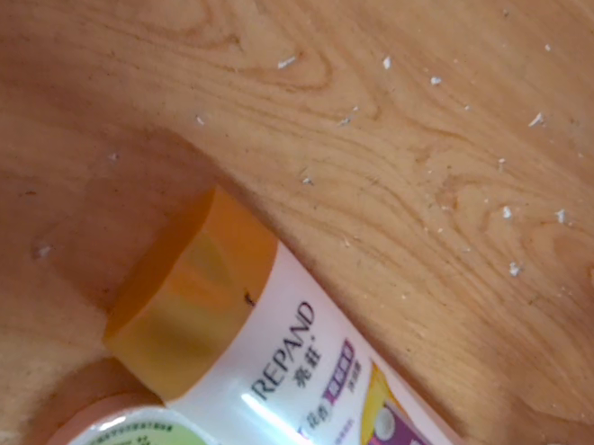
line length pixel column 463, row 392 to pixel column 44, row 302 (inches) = 5.1
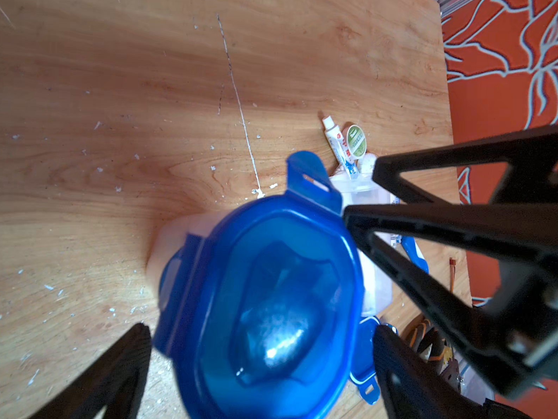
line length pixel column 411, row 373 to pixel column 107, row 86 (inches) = 9.4
